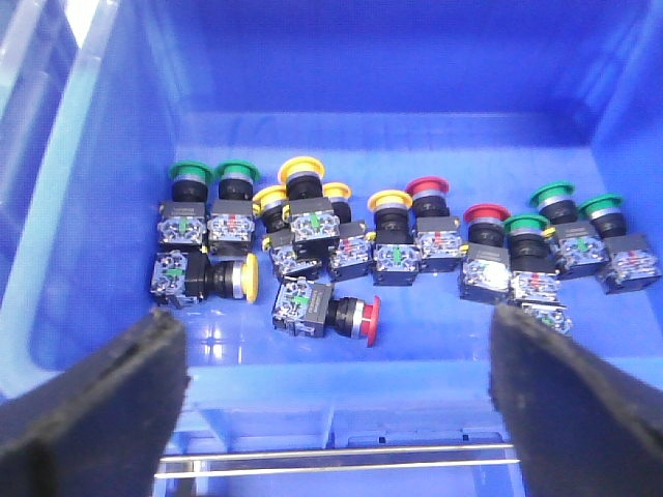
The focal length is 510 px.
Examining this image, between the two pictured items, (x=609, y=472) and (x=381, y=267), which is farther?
(x=381, y=267)

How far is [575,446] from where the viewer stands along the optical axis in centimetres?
8.2

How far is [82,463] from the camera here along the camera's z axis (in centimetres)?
7.2

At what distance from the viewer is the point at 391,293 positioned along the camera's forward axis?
1.343 ft

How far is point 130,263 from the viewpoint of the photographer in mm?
341

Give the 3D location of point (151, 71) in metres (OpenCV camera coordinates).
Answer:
(-0.143, -0.121, 0.404)

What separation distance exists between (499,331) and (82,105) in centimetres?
26.8

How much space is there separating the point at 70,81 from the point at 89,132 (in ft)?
0.115

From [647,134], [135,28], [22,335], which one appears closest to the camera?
[22,335]

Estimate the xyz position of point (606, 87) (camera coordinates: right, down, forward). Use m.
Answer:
(0.249, -0.125, 0.465)

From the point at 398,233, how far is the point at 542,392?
318mm

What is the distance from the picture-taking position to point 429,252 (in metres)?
0.401

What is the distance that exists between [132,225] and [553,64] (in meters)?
0.384

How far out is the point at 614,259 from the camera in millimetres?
399

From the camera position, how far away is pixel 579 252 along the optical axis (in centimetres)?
40.3

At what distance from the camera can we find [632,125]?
433 mm

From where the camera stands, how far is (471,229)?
0.417 m

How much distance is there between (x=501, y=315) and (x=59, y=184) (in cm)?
23.5

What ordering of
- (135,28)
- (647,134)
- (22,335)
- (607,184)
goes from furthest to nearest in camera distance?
(607,184) → (647,134) → (135,28) → (22,335)

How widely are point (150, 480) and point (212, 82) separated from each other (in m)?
0.414

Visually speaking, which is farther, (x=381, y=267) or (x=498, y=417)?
(x=381, y=267)

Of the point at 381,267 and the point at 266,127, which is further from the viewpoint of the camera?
the point at 266,127

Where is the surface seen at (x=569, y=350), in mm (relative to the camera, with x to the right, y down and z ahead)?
(39, 21, 85)
